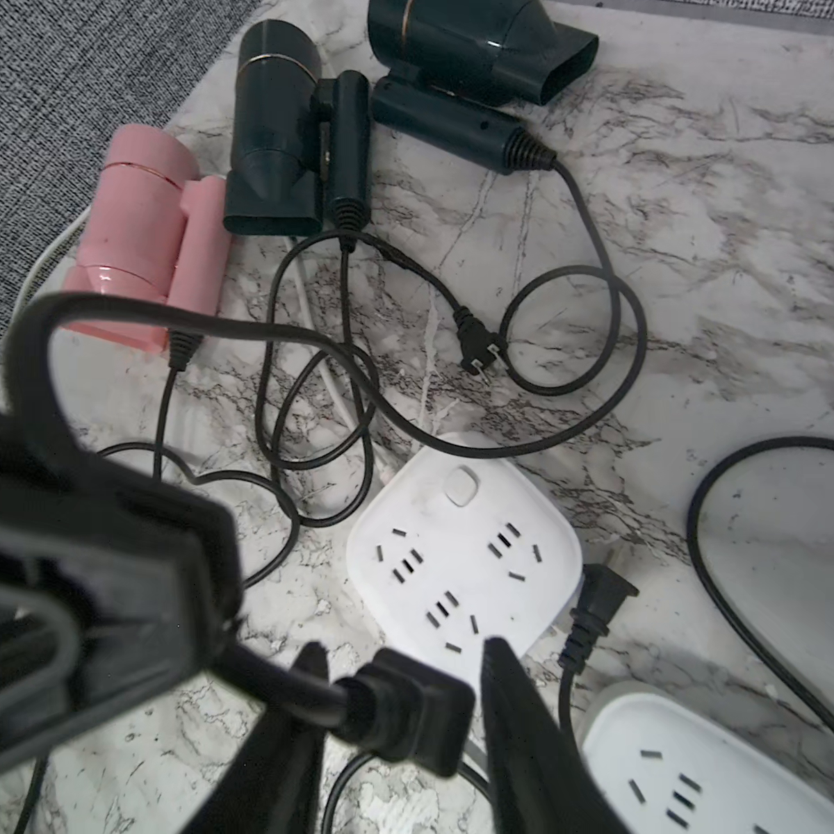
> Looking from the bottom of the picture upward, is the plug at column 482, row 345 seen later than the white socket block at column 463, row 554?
yes
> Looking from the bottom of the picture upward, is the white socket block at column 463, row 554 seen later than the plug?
no
